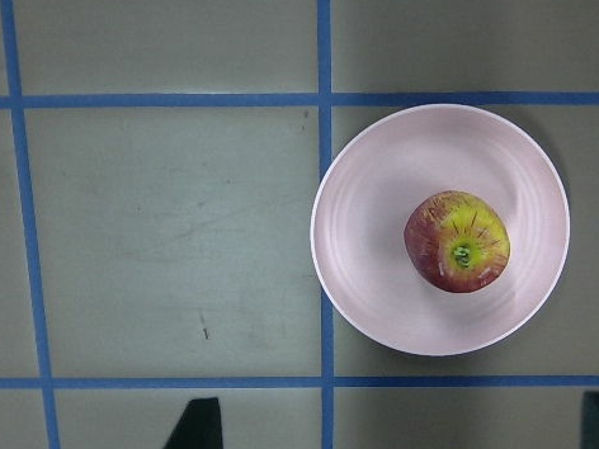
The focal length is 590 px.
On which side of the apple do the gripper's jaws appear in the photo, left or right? left
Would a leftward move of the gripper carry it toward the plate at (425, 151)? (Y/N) N
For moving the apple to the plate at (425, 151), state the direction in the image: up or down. up
